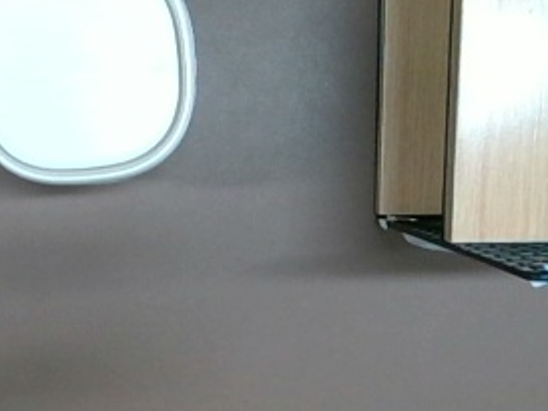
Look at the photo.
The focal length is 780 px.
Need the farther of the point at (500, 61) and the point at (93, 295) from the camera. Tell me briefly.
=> Looks like the point at (93, 295).
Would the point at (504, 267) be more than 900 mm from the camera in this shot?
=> No.
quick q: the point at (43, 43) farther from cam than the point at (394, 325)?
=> No.
